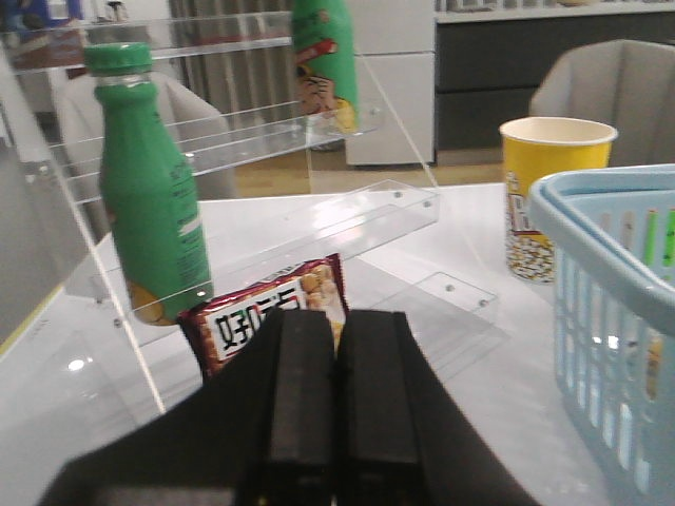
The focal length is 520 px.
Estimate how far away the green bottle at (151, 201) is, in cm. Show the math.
Actual size ≈ 19.0 cm
Opposite edges: (112, 44), (179, 312)
Size in the image = √((179 − 112)² + (312 − 44)²) = 276 px
Distance = focal length × actual size ÷ size in the image = 520 × 19.0 ÷ 276 = 35.8 cm
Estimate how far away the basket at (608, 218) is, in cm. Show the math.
Actual size ≈ 22.4 cm
Opposite edges: (602, 170), (602, 468)
Size in the image = 468 − 170 = 298 px
Distance = focal length × actual size ÷ size in the image = 520 × 22.4 ÷ 298 = 39.1 cm
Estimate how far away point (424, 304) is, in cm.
59.8
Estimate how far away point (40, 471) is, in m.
0.403
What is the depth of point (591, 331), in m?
0.356
